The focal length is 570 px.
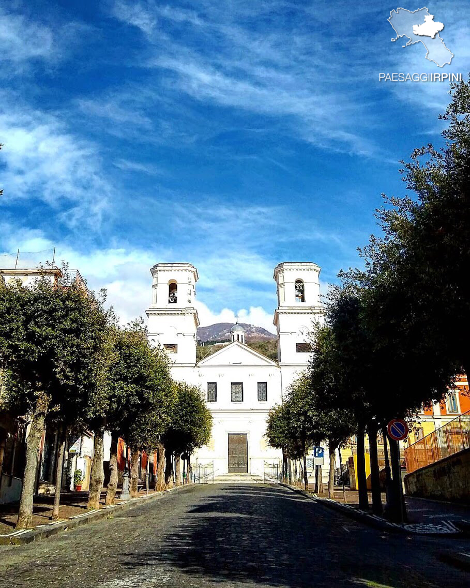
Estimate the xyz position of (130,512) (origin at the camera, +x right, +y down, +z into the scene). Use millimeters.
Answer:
(-3819, 7930, 20875)

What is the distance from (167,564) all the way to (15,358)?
8580mm

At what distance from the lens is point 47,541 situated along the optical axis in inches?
502

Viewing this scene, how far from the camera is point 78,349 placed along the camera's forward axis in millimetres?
15547

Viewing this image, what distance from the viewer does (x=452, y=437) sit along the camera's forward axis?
23.1 m

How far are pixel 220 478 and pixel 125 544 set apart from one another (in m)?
49.5

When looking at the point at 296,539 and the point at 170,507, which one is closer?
the point at 296,539

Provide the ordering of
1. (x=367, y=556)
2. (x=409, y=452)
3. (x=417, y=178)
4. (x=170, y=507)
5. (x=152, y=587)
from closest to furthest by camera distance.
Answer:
(x=152, y=587), (x=367, y=556), (x=417, y=178), (x=170, y=507), (x=409, y=452)

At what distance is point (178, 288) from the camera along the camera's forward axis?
6569 cm

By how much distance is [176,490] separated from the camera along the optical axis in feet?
130

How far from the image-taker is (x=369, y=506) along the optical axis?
21.2m

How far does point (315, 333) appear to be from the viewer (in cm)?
2428

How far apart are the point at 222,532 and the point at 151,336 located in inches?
1997

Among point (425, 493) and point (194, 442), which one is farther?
point (194, 442)

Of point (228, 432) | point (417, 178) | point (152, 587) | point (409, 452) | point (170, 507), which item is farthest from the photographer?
point (228, 432)

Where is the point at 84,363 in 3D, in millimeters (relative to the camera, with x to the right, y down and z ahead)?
(-4131, 1895, 15750)

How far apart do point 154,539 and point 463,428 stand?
14.8 metres

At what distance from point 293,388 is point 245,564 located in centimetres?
3183

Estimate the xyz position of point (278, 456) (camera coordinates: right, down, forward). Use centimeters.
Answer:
(477, 1787, 6303)

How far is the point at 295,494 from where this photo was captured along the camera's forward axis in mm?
35219

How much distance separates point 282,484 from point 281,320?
19573 millimetres

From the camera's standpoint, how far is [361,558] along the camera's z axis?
9.50 metres

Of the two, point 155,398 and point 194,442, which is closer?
point 155,398
